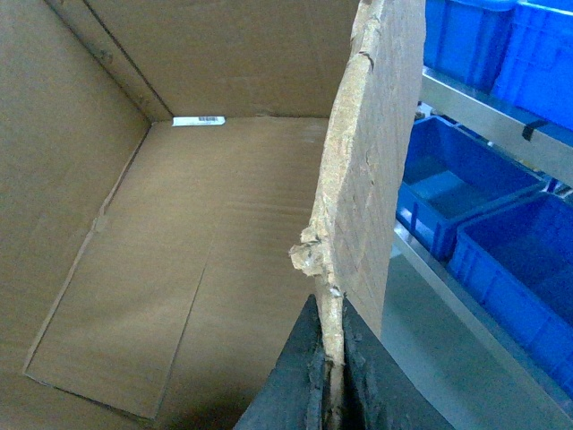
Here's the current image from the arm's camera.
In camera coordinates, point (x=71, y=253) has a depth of 0.344 m.
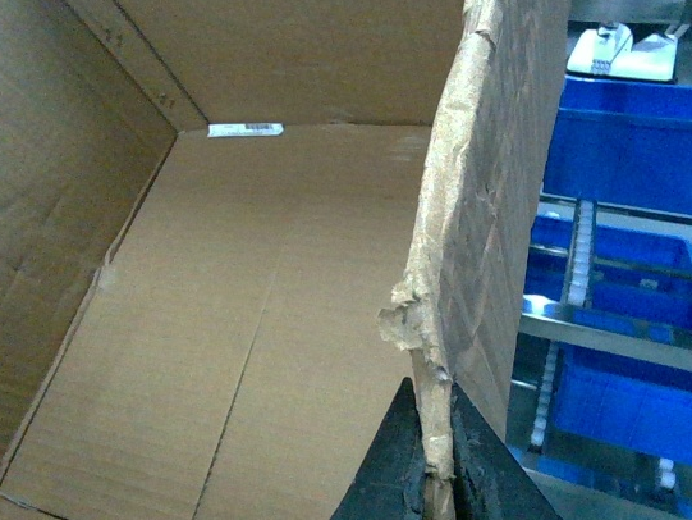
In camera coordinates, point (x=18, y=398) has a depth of 0.329 m.
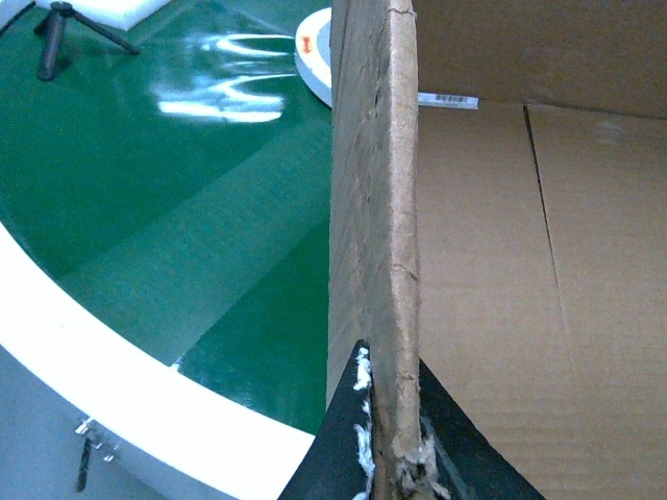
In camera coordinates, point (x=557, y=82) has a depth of 0.318 m.
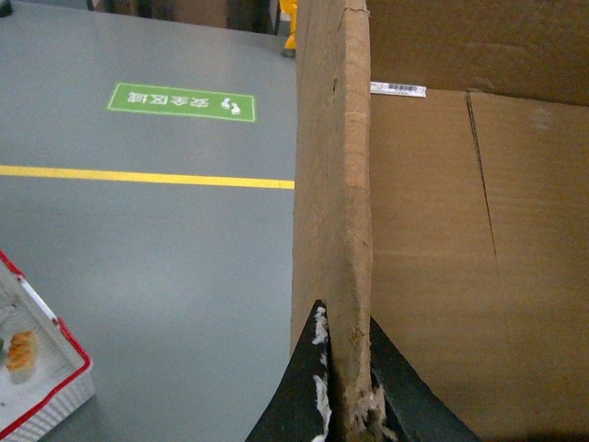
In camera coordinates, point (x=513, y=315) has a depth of 0.266 m.
